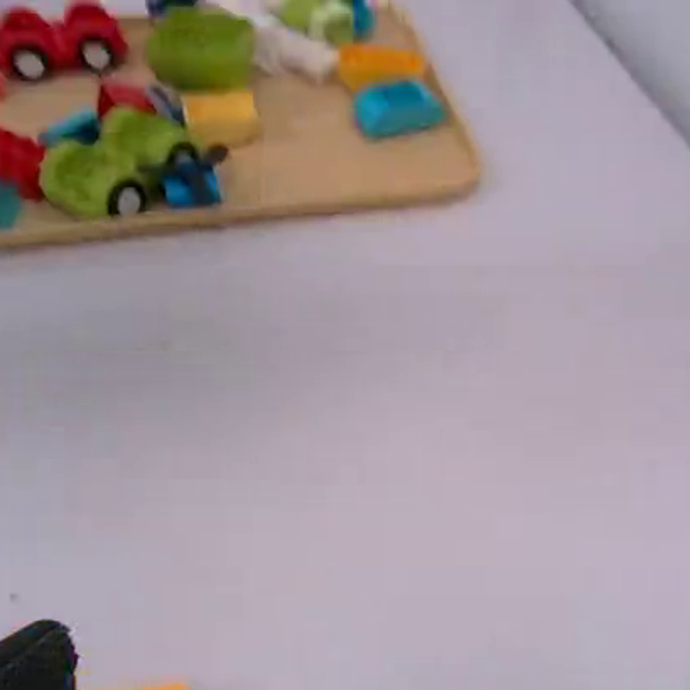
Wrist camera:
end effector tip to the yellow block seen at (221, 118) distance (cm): 44.3
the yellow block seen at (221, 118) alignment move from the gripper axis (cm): 11.8 left, 5.7 up
